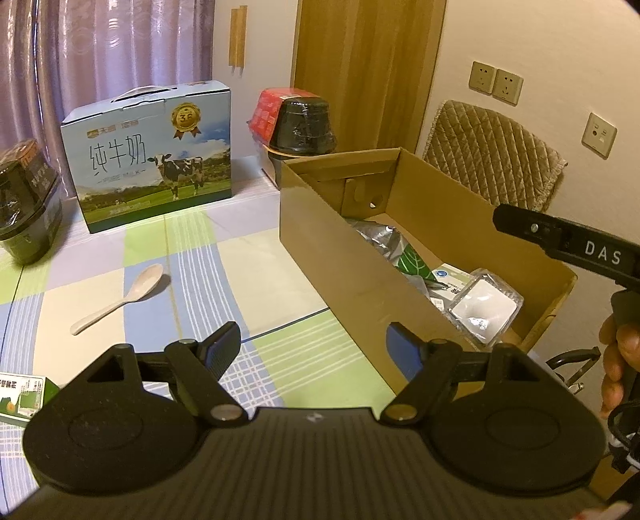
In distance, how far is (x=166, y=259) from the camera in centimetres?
38.9

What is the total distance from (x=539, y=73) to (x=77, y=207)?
44.38 inches

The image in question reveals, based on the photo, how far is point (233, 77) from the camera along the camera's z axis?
0.895m

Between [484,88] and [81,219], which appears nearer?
[81,219]

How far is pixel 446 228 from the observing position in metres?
0.416

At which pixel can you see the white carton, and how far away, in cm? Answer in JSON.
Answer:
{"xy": [452, 276], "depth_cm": 36.7}

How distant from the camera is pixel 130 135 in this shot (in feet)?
1.155

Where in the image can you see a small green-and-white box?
(20,396)

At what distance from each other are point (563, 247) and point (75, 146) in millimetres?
537

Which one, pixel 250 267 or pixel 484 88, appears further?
pixel 484 88

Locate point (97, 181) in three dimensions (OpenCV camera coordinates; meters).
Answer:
(-0.335, -0.114, 0.362)

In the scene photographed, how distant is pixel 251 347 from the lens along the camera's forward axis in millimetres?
306

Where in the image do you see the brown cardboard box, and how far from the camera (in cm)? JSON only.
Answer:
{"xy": [340, 256], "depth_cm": 29.4}

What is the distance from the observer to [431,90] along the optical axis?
2.700ft

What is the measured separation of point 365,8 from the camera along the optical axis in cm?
54.3

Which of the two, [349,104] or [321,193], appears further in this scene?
[349,104]

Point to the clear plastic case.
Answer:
(482, 308)

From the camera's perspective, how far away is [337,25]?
1.796 feet

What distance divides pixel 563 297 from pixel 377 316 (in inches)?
7.64

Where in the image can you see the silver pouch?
(380, 240)

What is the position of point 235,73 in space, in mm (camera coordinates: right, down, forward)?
(-276, -630, 874)

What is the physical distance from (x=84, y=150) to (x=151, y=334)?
28.8cm
